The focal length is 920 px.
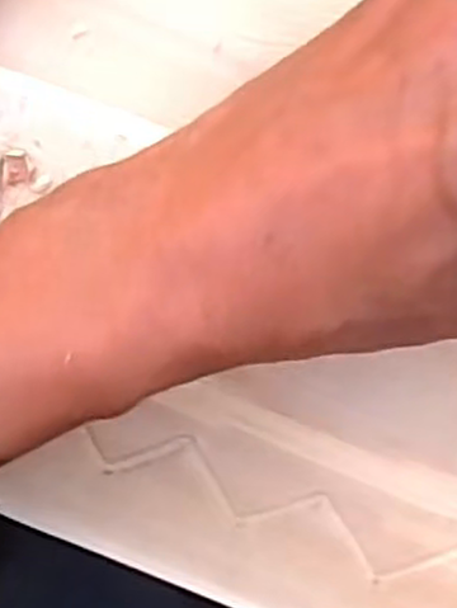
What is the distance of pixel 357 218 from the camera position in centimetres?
19.4

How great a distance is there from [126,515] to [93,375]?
10.0 cm

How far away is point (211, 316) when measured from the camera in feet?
0.69

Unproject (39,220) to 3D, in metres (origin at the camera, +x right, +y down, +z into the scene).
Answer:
(-0.047, -0.021, 0.225)

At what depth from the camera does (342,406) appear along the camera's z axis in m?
0.29

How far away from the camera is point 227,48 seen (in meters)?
0.27

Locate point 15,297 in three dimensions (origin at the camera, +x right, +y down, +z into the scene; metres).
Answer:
(-0.051, -0.002, 0.219)

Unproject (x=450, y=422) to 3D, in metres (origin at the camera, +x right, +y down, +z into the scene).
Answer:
(0.066, 0.034, 0.290)

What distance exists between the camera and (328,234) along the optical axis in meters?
0.20

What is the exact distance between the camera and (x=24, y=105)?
0.913 feet

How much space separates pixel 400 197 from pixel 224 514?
143mm

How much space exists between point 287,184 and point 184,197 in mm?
26

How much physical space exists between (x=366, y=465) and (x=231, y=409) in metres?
0.04

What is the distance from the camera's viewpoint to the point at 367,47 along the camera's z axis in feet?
0.65

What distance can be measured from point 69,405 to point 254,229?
0.06 m

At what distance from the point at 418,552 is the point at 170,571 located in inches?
2.99

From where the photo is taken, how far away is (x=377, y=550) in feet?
0.97

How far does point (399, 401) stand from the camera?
290 millimetres
